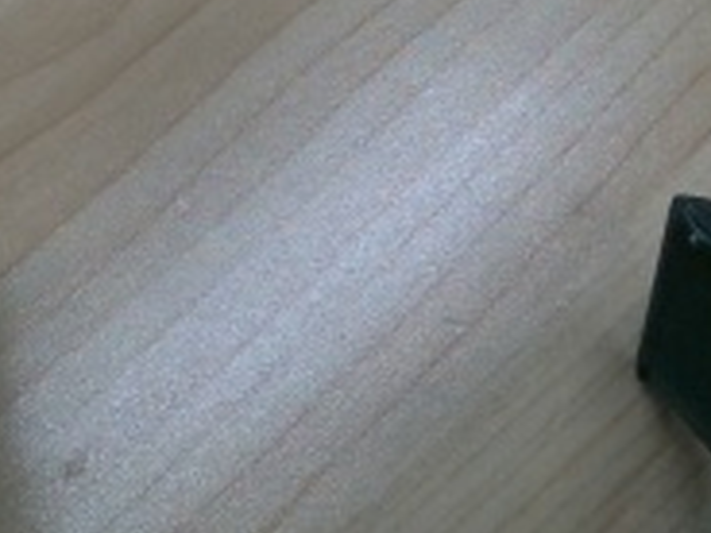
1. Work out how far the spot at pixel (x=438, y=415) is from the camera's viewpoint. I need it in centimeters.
roughly 10.3 cm
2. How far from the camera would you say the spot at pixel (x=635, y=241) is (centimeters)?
roughly 11.7 cm
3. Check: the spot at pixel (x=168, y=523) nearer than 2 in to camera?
no
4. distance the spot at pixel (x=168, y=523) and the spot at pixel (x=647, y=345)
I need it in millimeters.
roughly 61 mm
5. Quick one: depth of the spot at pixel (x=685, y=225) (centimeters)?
roughly 9.1 cm
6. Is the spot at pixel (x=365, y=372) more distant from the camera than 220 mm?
no
